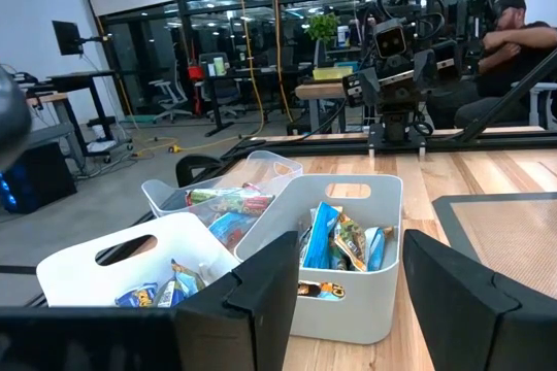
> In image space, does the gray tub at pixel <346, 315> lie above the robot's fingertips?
no
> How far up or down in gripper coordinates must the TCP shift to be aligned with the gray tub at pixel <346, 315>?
down by 12.6 cm
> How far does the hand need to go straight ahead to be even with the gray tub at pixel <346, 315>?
about 11.4 cm
